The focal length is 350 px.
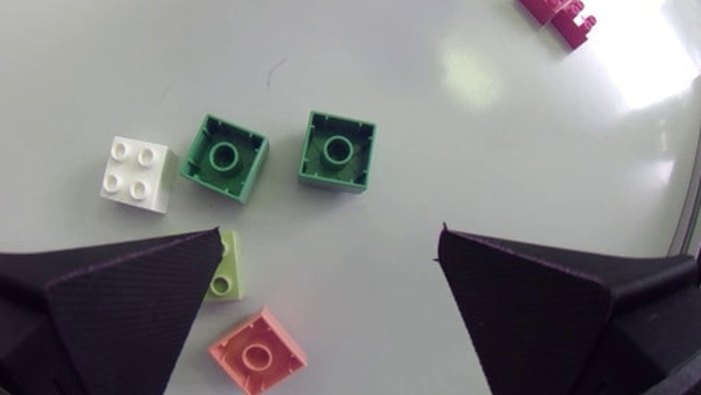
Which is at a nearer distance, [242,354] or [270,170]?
[242,354]

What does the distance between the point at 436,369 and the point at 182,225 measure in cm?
15.4

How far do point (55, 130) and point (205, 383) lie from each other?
17.0 cm

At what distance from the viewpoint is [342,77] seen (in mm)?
184

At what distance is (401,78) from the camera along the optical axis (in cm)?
19.0

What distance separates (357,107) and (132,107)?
12.8 cm

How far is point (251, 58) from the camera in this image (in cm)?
17.7

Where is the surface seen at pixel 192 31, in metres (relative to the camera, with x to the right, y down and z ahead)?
(-0.094, -0.096, 0.174)

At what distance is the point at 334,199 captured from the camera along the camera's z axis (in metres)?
0.174

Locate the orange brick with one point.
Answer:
(259,352)

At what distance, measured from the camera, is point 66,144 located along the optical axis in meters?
0.152

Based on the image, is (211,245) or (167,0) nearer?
(211,245)

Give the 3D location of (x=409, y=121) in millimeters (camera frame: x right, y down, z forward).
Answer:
(33, -41, 187)

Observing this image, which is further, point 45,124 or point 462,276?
point 45,124

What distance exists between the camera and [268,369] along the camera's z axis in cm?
14.2

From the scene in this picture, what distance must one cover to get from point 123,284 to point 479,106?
199mm

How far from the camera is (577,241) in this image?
0.196m

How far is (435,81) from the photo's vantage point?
193 mm
